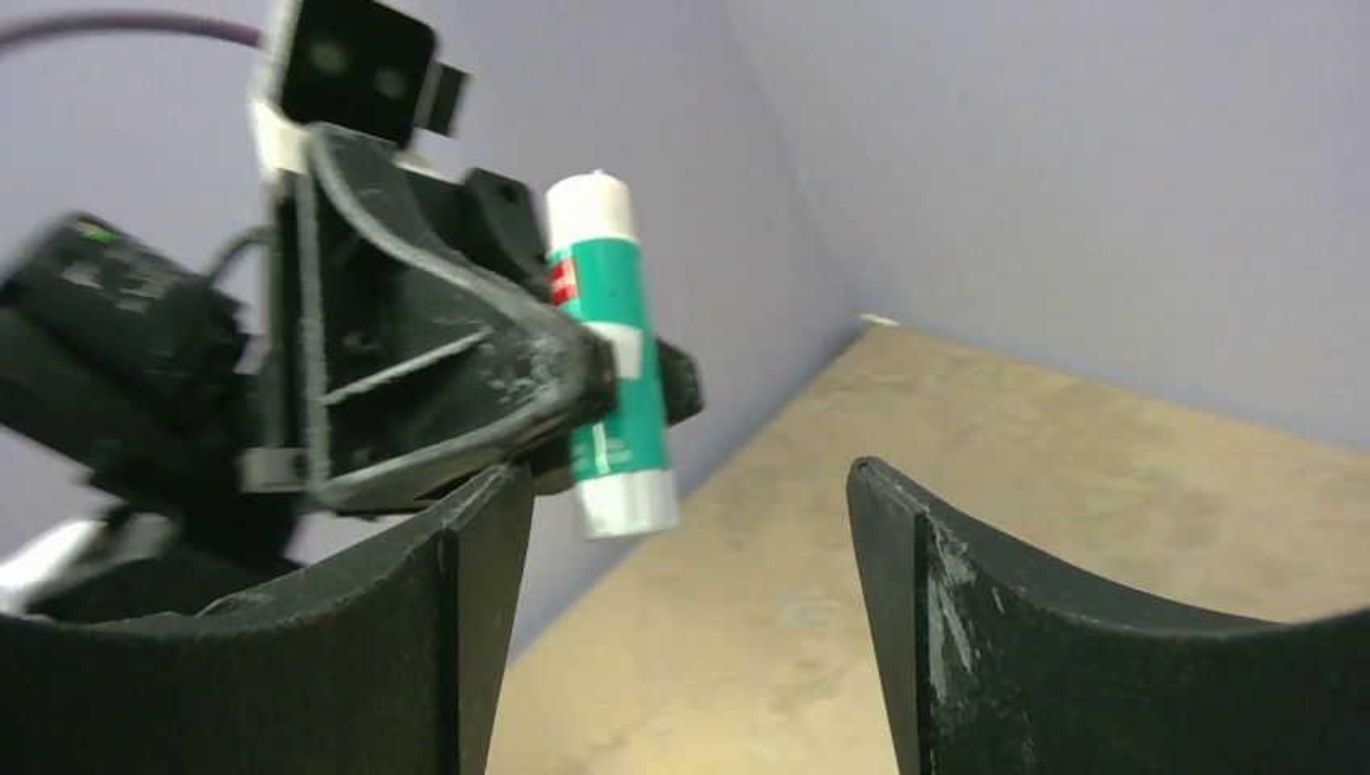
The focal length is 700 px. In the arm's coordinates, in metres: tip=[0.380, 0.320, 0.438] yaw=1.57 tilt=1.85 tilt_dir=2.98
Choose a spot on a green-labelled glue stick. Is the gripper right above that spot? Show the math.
Green-labelled glue stick: at (621, 456)
Where the gripper would land: (689, 521)
Gap right in the picture ≈ 0.000 m
Gap up in the picture ≈ -0.008 m (measured in the arm's xy plane; from this camera angle, the point appears above the landing spot)
Picture right, in the arm's axes = (cos(yaw), sin(yaw)) = (cos(1.57), sin(1.57)) = (0.001, 1.000)
Picture up, in the arm's axes = (-sin(yaw), cos(yaw)) = (-1.000, 0.001)
Move = gap right × picture right + gap up × picture up = 0.000 × (0.001, 1.000) + (-0.008) × (-1.000, 0.001) = (0.008, 0.000) m
Goal = tip + move = (0.380, 0.320) + (0.008, 0.000) = (0.388, 0.320) m
Length of the move = √(0.008² + 0.000²) = 0.008 m
Lined up (within 0.02 m)? 0.008 < 0.02, so yes
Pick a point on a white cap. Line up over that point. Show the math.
White cap: at (587, 201)
Where the gripper would land: (689, 521)
Gap right in the picture ≈ 0.012 m (measured in the arm's xy plane; from this camera angle, the point appears left of the landing spot)
Gap up in the picture ≈ 0.026 m
Picture right, in the arm's axes = (cos(yaw), sin(yaw)) = (cos(1.57), sin(1.57)) = (0.001, 1.000)
Picture up, in the arm's axes = (-sin(yaw), cos(yaw)) = (-1.000, 0.001)
Move = gap right × picture right + gap up × picture up = 0.012 × (0.001, 1.000) + 0.026 × (-1.000, 0.001) = (-0.026, 0.012) m
Goal = tip + move = (0.380, 0.320) + (-0.026, 0.012) = (0.354, 0.332) m
Length of the move = √((-0.026)² + 0.012²) = 0.029 m
Lined up before the move (within 0.02 m)? 0.029 ≥ 0.02, so no
